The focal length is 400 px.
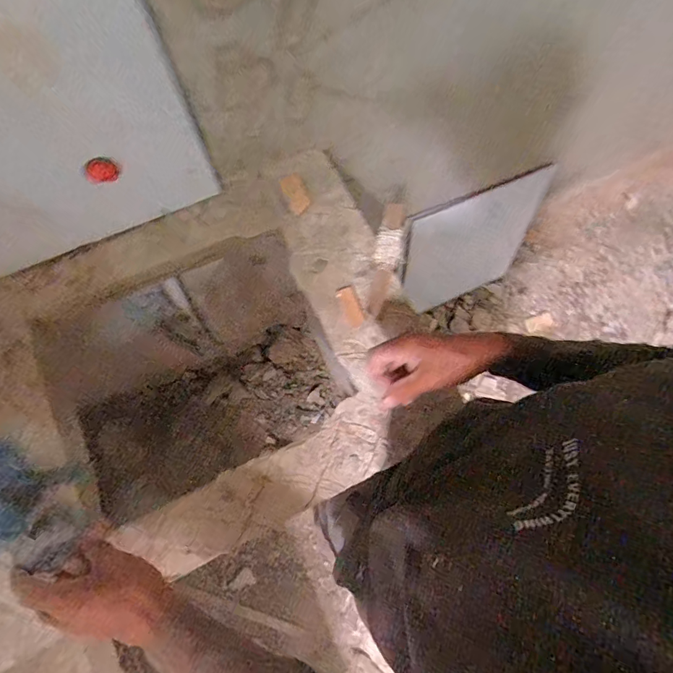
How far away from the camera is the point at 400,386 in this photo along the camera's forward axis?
0.45 m

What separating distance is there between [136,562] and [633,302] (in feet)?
6.84

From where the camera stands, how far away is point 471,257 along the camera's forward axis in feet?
5.62

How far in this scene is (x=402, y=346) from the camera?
1.471 feet

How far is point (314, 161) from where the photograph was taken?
2.216 feet

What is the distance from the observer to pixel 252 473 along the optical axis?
54.3 centimetres

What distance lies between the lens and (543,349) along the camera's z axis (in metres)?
0.42

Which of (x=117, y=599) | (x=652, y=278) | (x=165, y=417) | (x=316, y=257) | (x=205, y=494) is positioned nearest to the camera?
(x=117, y=599)

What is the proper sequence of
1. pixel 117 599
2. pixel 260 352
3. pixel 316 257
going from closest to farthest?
pixel 117 599 → pixel 316 257 → pixel 260 352

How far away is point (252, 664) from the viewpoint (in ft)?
1.18

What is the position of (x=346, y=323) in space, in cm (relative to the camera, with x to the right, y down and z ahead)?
(1.4, -1.9, 59.8)

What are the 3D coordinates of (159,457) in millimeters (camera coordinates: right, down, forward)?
(-617, 423, 1382)

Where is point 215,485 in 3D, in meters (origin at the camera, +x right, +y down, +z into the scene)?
(-0.166, 0.205, 0.543)

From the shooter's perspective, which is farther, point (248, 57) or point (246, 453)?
point (246, 453)

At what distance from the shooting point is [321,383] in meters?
1.59

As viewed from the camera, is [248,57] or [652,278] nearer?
[248,57]

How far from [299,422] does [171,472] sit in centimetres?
48.5

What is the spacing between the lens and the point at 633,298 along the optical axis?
5.819ft

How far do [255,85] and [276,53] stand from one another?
0.05 metres

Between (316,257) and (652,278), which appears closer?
(316,257)

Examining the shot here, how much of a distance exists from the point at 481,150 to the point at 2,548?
130.2cm

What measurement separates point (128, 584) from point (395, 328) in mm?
441

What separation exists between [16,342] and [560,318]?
181.6 cm
